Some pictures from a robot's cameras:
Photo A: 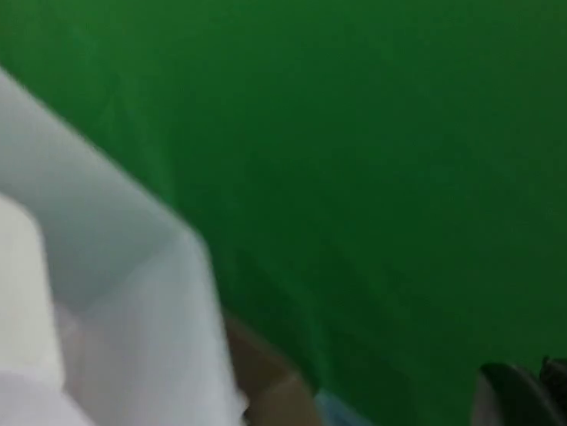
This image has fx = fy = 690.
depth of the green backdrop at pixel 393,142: 68 cm
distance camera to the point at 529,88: 67 cm
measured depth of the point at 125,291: 63 cm
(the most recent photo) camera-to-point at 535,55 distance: 66 cm
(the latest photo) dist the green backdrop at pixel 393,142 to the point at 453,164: 7 cm
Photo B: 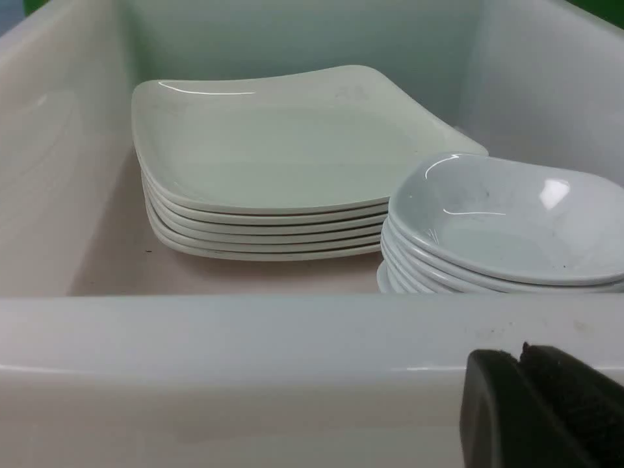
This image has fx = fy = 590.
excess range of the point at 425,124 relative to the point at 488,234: 14 cm
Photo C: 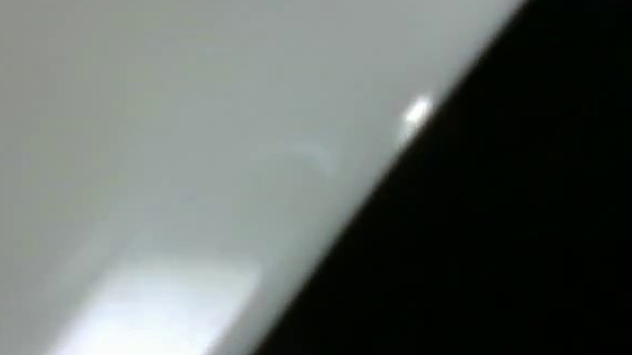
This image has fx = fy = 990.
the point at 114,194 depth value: 9 cm
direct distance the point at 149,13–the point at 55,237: 2 cm
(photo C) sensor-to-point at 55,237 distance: 9 cm
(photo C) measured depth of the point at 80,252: 9 cm
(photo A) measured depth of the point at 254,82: 65 cm
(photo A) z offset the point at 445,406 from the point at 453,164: 14 cm
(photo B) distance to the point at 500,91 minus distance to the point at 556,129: 10 cm
